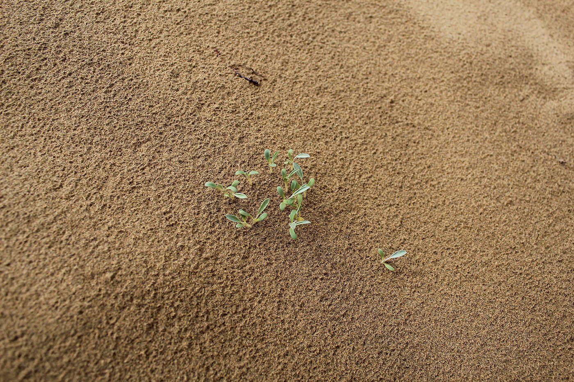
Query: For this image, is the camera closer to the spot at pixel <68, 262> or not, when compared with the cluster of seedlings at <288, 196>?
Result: yep
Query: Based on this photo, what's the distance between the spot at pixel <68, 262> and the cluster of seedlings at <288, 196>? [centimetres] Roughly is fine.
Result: Estimated: 20 centimetres.
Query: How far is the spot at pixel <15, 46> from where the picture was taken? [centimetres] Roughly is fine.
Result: 45 centimetres.
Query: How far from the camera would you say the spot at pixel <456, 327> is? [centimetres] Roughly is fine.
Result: About 42 centimetres.
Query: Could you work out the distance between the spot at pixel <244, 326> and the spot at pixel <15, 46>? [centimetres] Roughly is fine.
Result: ~34 centimetres
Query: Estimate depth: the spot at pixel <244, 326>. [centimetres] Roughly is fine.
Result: Somewhere near 39 centimetres.
